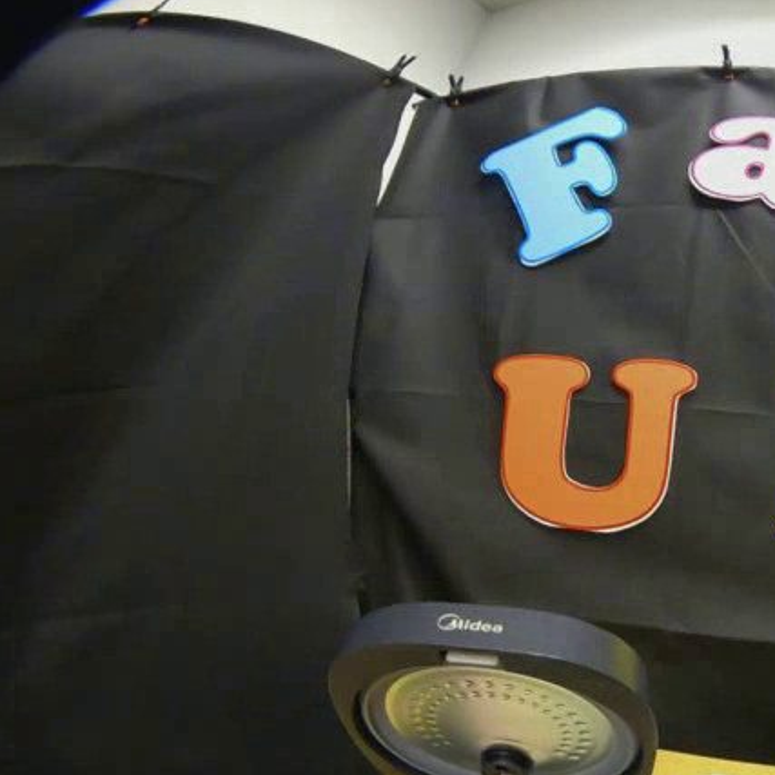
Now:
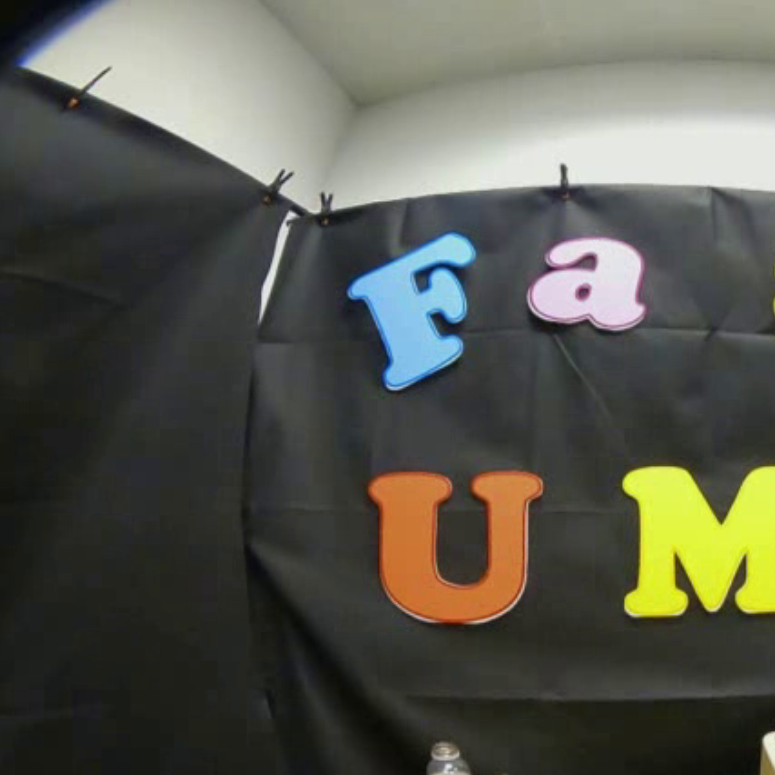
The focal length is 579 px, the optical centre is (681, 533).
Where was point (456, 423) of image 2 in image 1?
[600, 304]
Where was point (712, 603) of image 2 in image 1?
out of view
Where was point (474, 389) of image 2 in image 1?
[623, 267]
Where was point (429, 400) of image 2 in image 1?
[570, 277]
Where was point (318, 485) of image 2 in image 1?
[436, 367]
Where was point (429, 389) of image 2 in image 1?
[570, 265]
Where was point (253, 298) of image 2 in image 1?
[371, 177]
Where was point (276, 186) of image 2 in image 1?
[398, 69]
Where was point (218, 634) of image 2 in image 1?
[307, 531]
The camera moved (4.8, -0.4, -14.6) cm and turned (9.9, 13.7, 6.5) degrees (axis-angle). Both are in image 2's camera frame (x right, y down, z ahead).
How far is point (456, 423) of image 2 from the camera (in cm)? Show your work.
Same point in image 1: (600, 304)
Lens distortion: too large to triangulate
Estimated depth: about 96.5 cm
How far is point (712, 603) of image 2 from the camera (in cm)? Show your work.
Same point in image 1: out of view, so can't triangulate
Estimated depth: about 101.8 cm
